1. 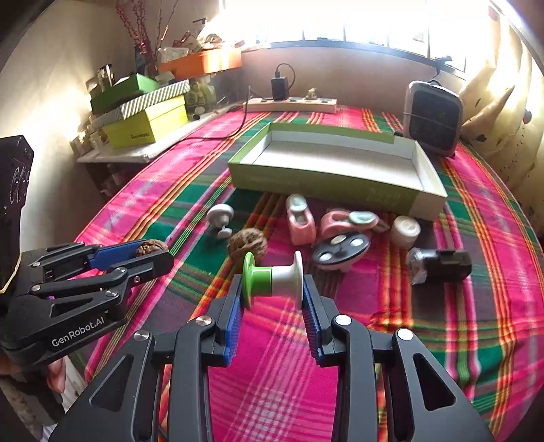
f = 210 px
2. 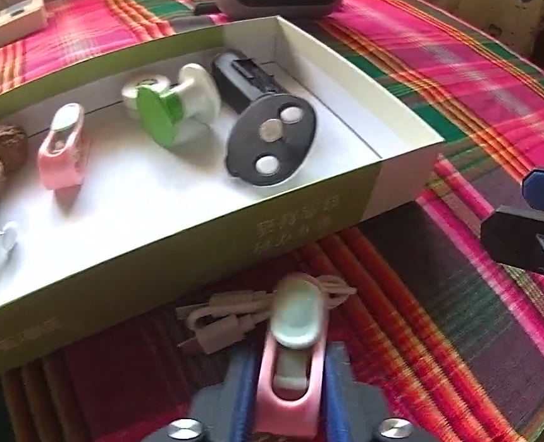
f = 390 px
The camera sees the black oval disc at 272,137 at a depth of 16.0 cm.
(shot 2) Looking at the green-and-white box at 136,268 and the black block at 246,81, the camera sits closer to the green-and-white box.
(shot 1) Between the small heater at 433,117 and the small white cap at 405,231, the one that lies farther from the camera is the small heater.
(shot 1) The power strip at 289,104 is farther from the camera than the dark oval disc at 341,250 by 32.6 cm.
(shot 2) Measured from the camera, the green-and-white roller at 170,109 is 17.4 cm away.
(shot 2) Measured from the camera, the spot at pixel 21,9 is 30.7 cm away.
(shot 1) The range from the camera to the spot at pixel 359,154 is 27.8 cm.
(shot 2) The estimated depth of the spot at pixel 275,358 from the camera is 10.6 cm.
